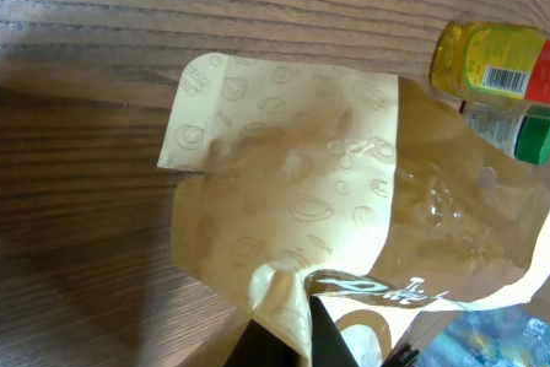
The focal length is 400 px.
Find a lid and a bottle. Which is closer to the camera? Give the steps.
Lid: at (540, 130), depth ~ 36.4 cm
Bottle: at (527, 73), depth ~ 28.7 cm
Comparison: 28.7 < 36.4
Closer: bottle
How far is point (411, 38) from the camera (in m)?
0.298
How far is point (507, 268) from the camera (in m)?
0.107
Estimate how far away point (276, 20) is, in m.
0.199
